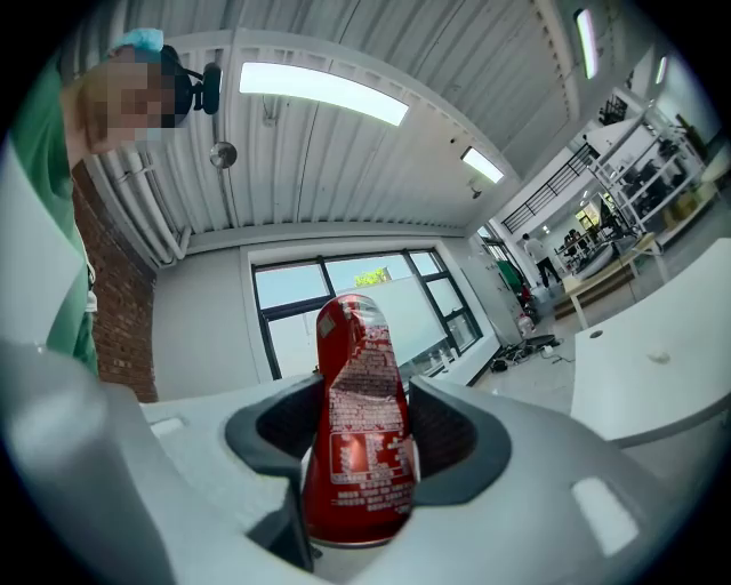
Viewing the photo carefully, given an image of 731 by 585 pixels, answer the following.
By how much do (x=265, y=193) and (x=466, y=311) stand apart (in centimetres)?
381.1

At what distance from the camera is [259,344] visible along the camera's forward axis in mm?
1417

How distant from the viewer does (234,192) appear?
1.33m

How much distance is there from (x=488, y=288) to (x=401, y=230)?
193.0cm

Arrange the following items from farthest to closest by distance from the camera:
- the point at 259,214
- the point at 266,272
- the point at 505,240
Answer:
the point at 505,240 → the point at 266,272 → the point at 259,214

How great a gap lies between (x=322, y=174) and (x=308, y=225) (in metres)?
0.71

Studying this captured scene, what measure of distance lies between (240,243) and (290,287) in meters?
0.81

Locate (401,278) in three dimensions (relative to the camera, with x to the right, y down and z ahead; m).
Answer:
(0.585, -0.243, 2.974)

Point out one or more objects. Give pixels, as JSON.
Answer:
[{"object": "can", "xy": [356, 434]}]

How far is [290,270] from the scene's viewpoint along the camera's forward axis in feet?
7.26

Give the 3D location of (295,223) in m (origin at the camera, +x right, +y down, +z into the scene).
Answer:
(-0.939, -0.888, 2.041)

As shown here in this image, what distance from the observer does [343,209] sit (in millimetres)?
2192

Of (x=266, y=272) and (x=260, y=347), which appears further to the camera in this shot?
(x=266, y=272)

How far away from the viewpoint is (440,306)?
118.66 inches

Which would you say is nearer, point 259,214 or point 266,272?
point 259,214

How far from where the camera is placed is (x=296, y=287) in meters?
2.14

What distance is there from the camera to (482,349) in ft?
8.30

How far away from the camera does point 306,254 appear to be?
2234mm
